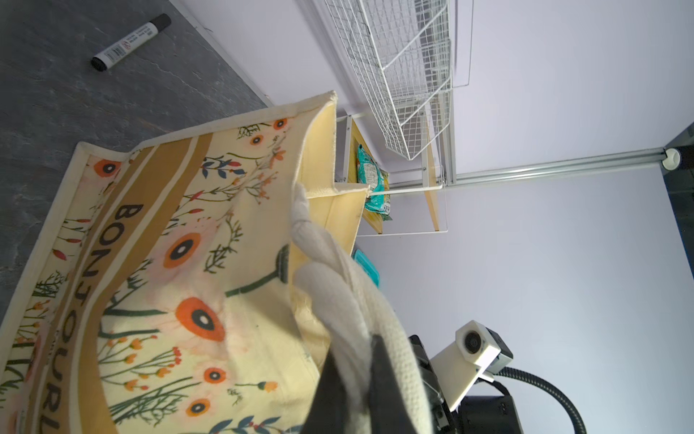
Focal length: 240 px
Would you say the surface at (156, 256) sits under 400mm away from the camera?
yes
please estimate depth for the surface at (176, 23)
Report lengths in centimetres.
roughly 37.8cm
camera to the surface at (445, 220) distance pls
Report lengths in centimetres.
roughly 88.4cm
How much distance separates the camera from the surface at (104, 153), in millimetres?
roughly 281mm
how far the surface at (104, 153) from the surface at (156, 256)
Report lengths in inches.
roughly 8.4in
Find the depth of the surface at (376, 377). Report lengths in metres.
roughly 0.069m
